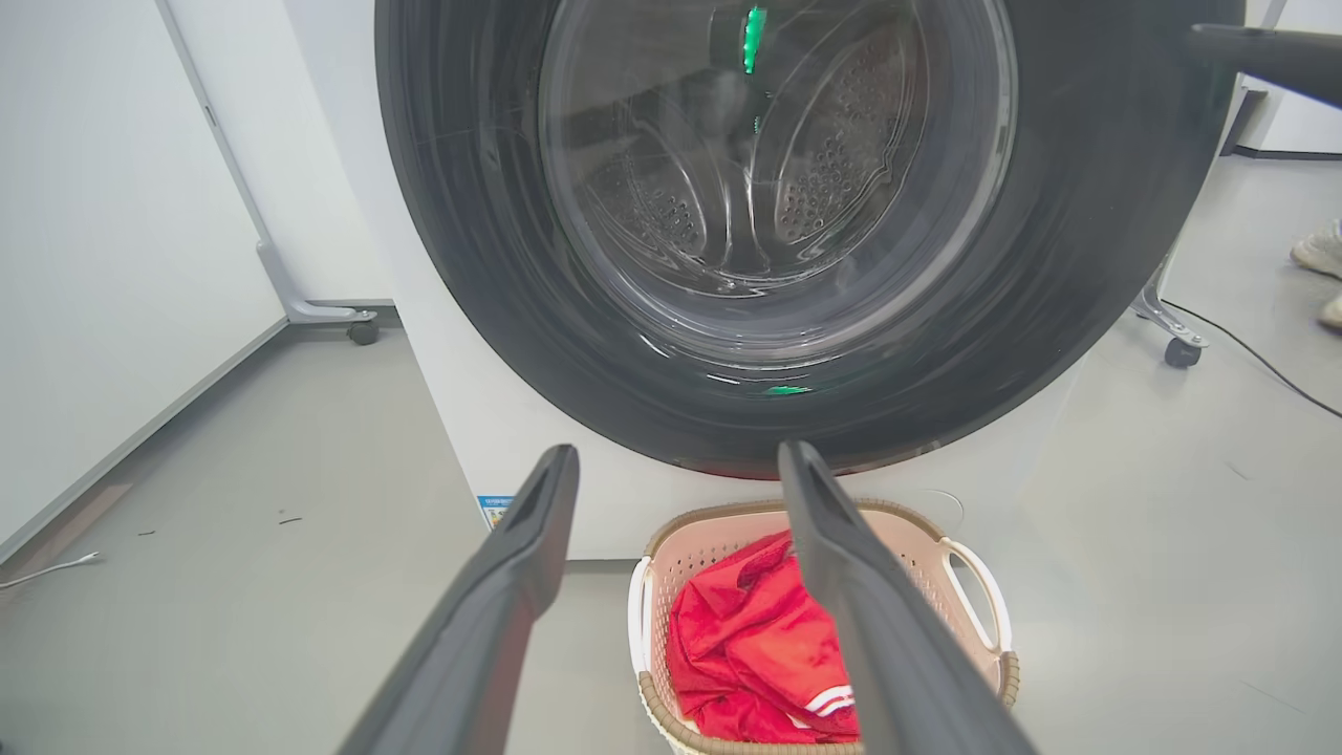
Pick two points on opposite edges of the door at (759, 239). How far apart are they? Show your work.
True span ≈ 45.0 cm
Edges: (421, 239), (1174, 239)
Span in pixels = 1174 - 421 = 753 px
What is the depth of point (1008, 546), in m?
0.60
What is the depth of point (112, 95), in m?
0.64
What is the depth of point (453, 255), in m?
0.35
